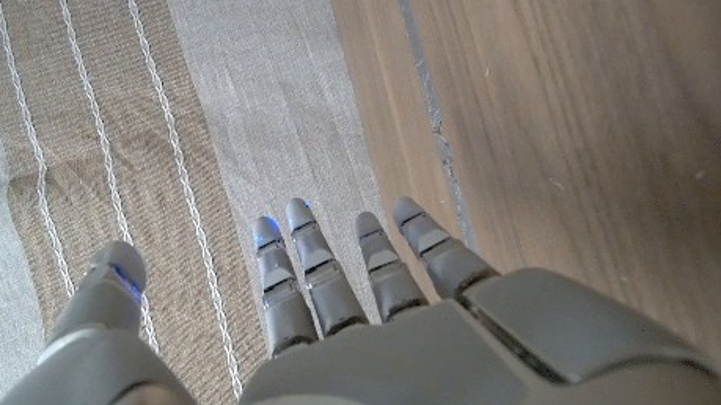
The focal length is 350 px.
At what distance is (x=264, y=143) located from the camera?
522 millimetres

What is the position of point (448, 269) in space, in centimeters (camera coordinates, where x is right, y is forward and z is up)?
(2.5, 10.7, -1.8)

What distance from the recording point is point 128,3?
0.531 metres

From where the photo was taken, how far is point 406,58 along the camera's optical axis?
307mm

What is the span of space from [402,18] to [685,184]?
23.0 centimetres

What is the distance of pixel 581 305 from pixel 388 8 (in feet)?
0.996

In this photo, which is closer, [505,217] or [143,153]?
[505,217]

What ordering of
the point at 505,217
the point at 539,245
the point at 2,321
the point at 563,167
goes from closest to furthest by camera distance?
the point at 563,167, the point at 539,245, the point at 505,217, the point at 2,321

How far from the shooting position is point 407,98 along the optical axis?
1.063 feet

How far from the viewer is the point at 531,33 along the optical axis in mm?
163

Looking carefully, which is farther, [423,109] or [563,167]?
[423,109]

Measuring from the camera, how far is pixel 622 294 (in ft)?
0.474

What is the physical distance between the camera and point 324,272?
117 mm

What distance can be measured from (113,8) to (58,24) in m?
0.094

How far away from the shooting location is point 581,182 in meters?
0.152

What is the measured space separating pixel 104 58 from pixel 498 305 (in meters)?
0.658

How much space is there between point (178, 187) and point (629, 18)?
1.675 feet

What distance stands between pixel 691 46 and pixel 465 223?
164 millimetres

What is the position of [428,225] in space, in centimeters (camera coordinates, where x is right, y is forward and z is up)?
(2.2, 12.6, -0.8)

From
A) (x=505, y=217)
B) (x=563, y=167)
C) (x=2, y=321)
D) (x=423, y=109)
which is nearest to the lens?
(x=563, y=167)

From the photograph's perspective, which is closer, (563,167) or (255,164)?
(563,167)

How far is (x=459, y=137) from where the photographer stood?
0.246 metres

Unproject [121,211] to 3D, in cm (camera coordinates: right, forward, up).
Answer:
(-35.8, 47.5, -1.1)
